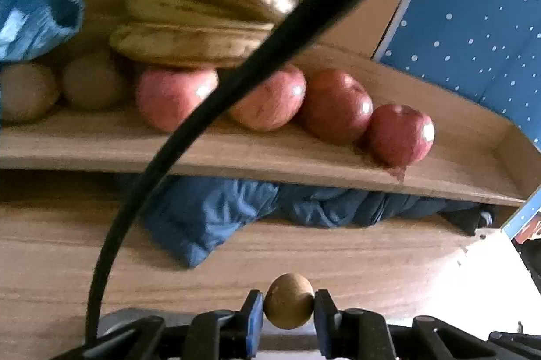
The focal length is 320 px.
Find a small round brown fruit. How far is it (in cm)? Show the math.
Location: (288, 298)
Opposite edges: (286, 330), (291, 273)
Apparent span = sqrt((291 - 286)^2 + (330 - 273)^2) = 57 px
Actual span ≈ 2.7 cm
Depth = focal length * actual span / apparent span = 320 * 2.7 / 57 = 15.2 cm
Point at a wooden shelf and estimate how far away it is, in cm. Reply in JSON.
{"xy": [268, 160], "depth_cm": 25.6}
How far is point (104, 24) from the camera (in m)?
0.200
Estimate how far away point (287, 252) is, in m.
0.289
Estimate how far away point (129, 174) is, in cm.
23.6
